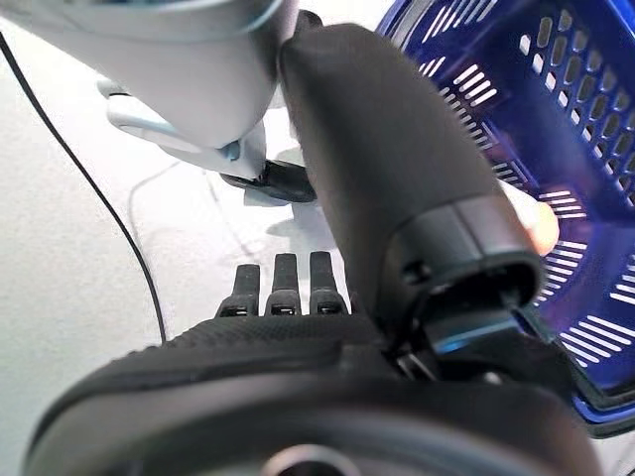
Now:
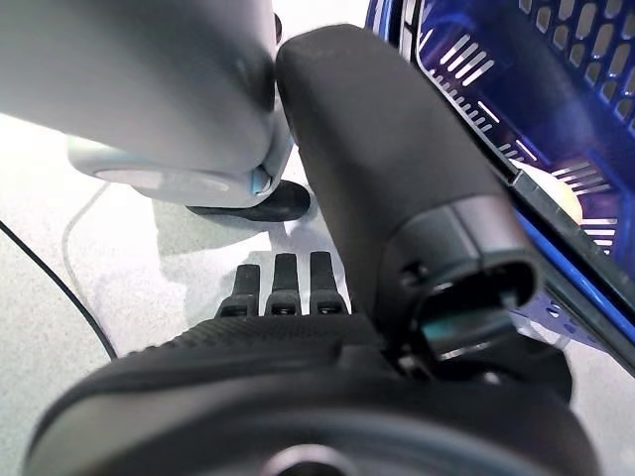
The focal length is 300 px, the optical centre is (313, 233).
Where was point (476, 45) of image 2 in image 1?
[482, 74]
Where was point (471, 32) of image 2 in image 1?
[479, 63]
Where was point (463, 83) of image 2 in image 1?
[471, 104]
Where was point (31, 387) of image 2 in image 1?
[93, 297]
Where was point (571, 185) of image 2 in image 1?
[555, 209]
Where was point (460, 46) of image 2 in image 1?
[469, 73]
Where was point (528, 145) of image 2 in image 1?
[521, 167]
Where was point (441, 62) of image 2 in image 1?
[453, 83]
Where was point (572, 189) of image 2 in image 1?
[555, 213]
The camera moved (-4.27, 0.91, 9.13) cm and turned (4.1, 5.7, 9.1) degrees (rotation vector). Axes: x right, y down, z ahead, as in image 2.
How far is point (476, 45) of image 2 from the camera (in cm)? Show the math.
Same point in image 1: (482, 74)
Lens distortion: small
With the camera's turn undone = (482, 74) rotated by (-4.1, -5.7, -9.1) degrees = (417, 86)
Parallax in x = 417 - 476 = -59 px
Pixels from centre = 417 - 313 = 104 px
Depth = (focal length · move right - pixels from centre · move ahead) / parallax = (300 · (-4.27) - 104 · 9.13) / (-59) = (-1281 - 949.52) / (-59) = -2230.52 / (-59) = 37.8 cm
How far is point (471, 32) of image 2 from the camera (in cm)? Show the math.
Same point in image 1: (479, 63)
Lens distortion: small
With the camera's turn undone = (479, 63) rotated by (-4.1, -5.7, -9.1) degrees = (412, 77)
Parallax in x = 412 - 471 = -59 px
Pixels from centre = 412 - 313 = 99 px
Depth = (focal length · move right - pixels from centre · move ahead) / parallax = (300 · (-4.27) - 99 · 9.13) / (-59) = (-1281 - 903.87) / (-59) = -2184.87 / (-59) = 37.0 cm
